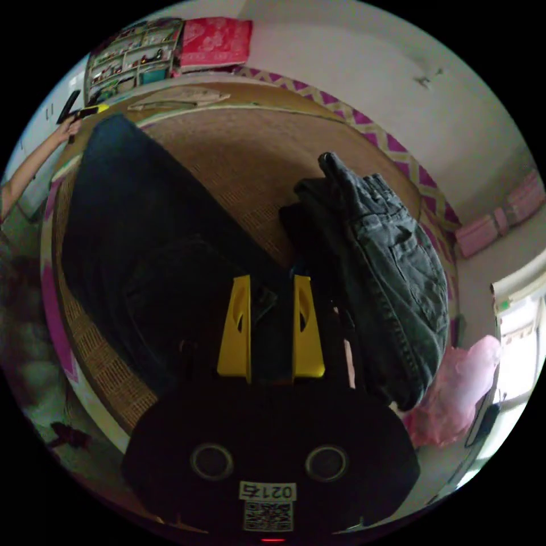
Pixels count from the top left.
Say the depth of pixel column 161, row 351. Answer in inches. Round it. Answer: 6
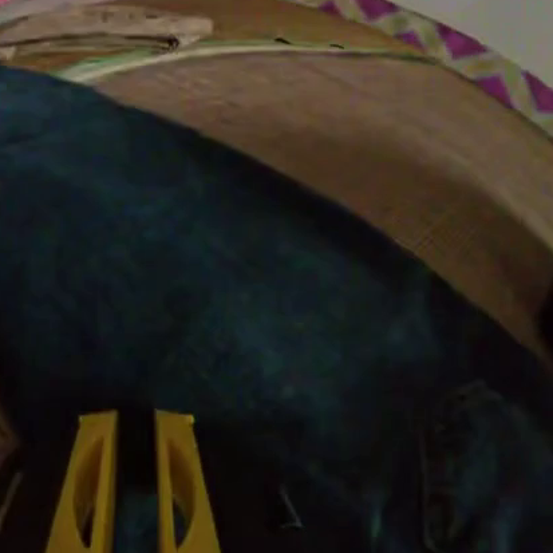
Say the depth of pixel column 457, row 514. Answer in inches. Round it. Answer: 7
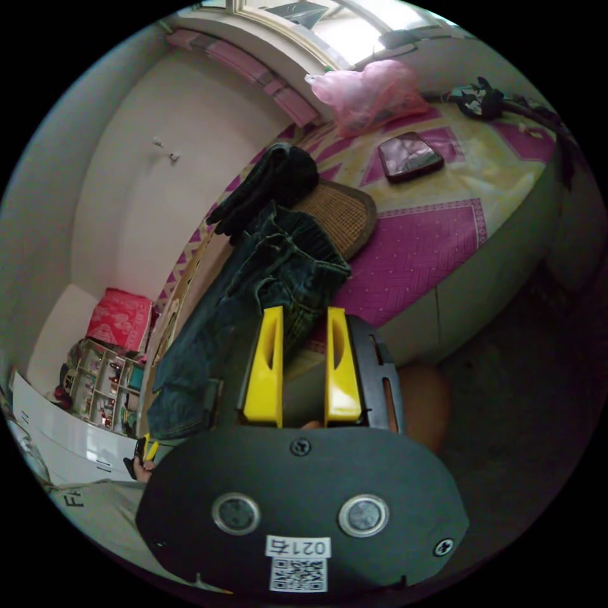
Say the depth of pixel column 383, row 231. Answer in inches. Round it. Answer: 9
